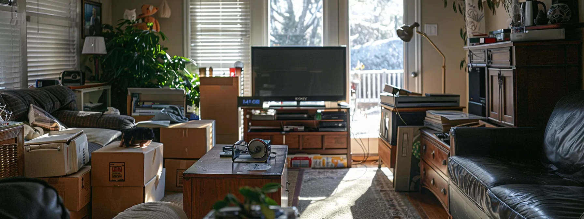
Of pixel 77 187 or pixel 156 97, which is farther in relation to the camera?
pixel 156 97

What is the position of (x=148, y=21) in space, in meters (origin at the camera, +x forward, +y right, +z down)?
(4.97, -1.50, -0.92)

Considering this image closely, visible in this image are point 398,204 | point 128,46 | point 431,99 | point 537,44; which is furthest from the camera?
point 128,46

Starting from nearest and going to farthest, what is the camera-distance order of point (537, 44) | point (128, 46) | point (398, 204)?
point (537, 44) → point (398, 204) → point (128, 46)

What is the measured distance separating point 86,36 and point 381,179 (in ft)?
10.7

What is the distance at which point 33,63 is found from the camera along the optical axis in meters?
4.14

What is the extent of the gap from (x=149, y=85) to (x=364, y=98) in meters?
2.29

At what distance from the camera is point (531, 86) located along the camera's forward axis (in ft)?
9.12

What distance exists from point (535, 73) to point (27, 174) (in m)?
3.00

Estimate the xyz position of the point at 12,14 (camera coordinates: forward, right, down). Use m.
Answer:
(3.84, -2.26, -0.77)

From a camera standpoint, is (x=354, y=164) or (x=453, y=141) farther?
(x=354, y=164)

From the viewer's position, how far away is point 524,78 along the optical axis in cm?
278

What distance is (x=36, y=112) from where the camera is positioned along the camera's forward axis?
3281 mm

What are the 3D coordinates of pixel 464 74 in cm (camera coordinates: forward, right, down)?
(514, 186, -38)

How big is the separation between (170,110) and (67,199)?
62.1 inches

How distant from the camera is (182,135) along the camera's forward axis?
3.79 metres

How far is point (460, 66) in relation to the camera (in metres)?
5.02

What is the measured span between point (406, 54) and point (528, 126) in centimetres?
247

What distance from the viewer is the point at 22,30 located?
13.0 feet

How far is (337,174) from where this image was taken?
4.39 metres

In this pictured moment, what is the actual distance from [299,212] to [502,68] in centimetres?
162

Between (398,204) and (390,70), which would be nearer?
(398,204)

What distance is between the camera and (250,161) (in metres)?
2.72
